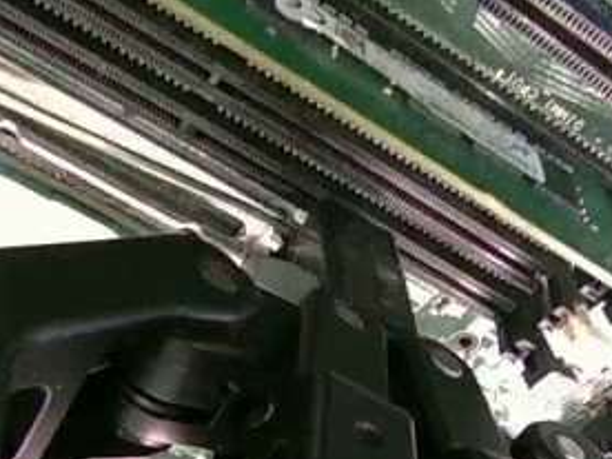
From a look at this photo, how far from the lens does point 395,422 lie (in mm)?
94

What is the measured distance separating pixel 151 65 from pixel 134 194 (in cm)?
2.5

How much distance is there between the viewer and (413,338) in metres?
0.126

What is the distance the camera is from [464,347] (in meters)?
0.182

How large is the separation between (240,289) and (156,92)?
0.148 feet

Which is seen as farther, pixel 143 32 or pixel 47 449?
pixel 143 32

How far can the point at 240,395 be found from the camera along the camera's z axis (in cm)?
10.9

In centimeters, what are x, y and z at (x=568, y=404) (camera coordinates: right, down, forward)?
(5.7, 3.8, 18.9)

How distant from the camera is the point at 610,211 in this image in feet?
0.469

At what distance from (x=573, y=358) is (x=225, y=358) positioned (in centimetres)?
7.5

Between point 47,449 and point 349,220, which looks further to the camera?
point 349,220

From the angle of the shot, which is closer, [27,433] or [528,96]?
[27,433]

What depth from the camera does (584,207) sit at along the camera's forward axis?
137 millimetres

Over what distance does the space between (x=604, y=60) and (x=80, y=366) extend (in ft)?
0.283

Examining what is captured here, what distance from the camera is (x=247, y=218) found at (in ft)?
0.531

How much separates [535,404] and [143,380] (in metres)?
0.110

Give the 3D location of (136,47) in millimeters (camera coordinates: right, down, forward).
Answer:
(-26, -28, 139)

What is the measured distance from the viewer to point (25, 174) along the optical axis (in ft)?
0.507

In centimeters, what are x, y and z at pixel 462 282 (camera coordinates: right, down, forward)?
(2.9, 1.0, 16.5)

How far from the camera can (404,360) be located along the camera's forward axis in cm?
11.9

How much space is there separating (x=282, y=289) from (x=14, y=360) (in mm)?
51
